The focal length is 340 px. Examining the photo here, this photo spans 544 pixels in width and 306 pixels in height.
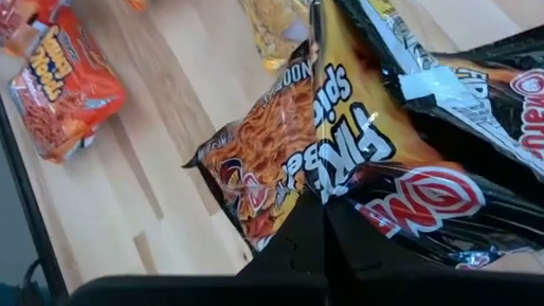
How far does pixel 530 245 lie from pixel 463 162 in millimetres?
34

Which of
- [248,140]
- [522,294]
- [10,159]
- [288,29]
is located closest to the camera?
[522,294]

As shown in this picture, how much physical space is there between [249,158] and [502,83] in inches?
7.35

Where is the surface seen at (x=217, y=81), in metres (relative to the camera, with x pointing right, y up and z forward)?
(-0.055, 0.073, 0.349)

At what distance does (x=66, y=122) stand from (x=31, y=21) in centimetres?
12.1

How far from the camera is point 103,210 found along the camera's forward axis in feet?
1.216

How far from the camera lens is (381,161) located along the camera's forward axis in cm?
10.0

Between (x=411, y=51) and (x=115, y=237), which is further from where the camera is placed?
(x=115, y=237)

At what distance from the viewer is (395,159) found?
0.328 ft

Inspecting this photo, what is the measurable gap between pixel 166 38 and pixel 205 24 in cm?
4.9

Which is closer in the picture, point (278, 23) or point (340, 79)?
point (340, 79)

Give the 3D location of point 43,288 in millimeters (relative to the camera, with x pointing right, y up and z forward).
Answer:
(-239, -142, 362)

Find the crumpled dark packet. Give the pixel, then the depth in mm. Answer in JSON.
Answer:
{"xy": [404, 167], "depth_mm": 98}

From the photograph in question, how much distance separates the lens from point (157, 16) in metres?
0.386

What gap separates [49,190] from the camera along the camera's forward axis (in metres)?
0.398

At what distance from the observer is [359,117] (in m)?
0.105

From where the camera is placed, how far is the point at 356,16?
0.110m

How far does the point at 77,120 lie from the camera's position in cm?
34.9
